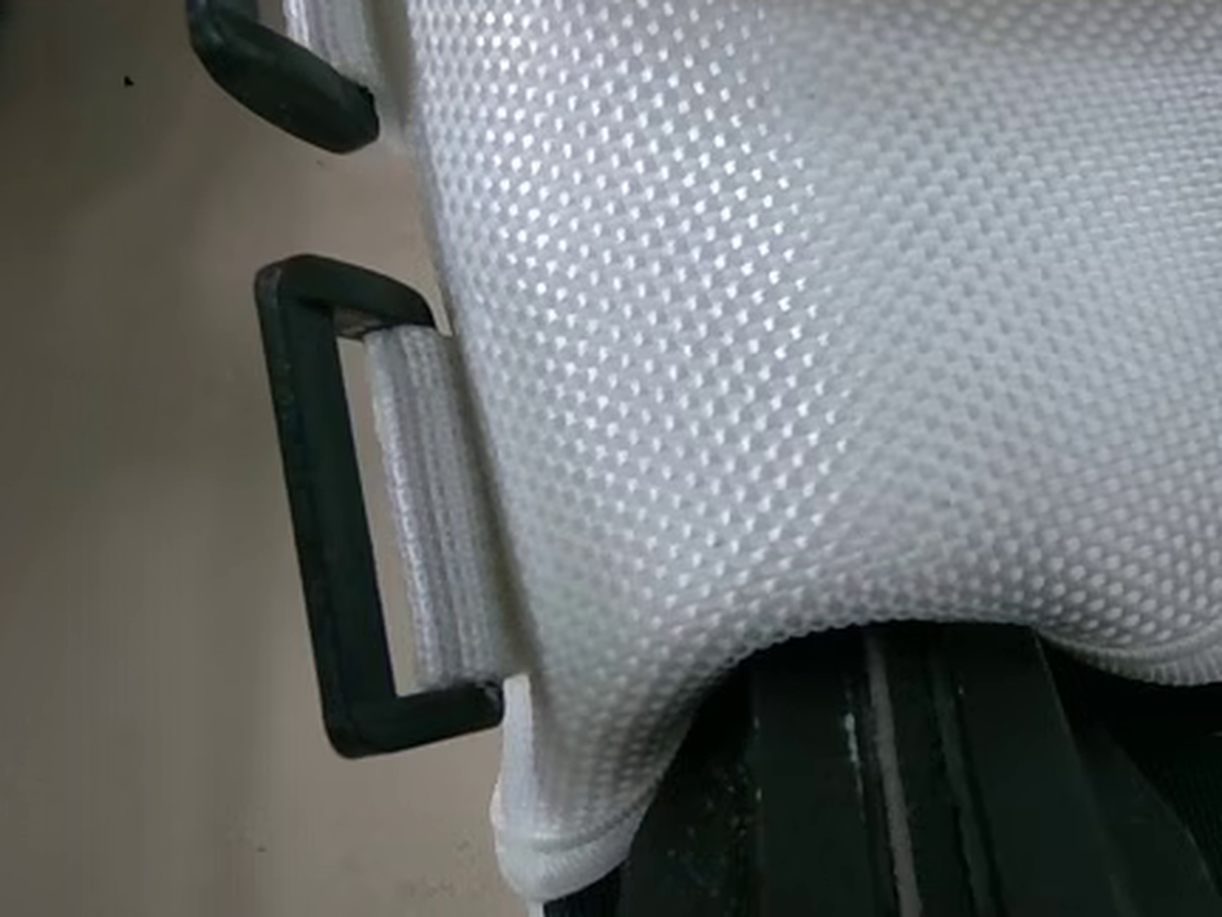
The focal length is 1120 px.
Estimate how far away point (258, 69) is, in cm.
7.3
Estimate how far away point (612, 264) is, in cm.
7.1
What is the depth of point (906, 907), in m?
0.056
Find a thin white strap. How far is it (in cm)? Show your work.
Position in the image: (445, 525)
Endpoints: (413, 328), (469, 677)
Span in pixels = sqrt((469 - 413)^2 + (677 - 328)^2) = 353 px
Actual span: about 2.4 cm
Distance = focal length * actual span / span in pixels = 1120 * 2.4 / 353 = 7.6 cm
